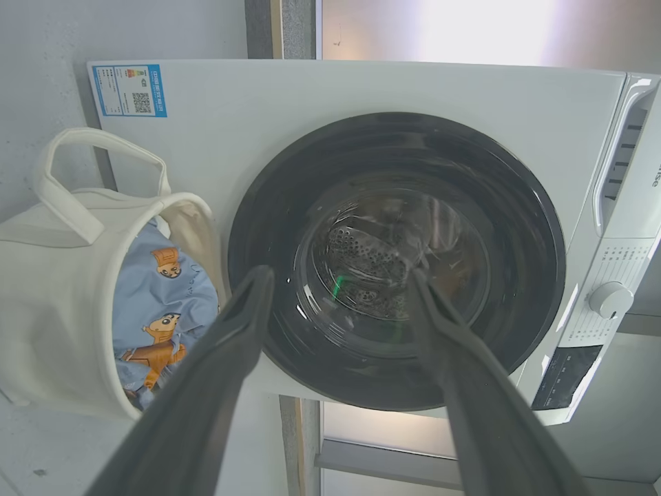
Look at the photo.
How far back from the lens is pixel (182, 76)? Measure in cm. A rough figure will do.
45
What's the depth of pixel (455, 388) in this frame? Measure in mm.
78
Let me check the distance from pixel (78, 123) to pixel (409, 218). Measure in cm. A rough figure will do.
51
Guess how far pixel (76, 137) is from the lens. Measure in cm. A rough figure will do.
35
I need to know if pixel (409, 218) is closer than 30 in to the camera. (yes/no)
yes
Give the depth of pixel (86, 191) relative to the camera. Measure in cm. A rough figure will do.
43
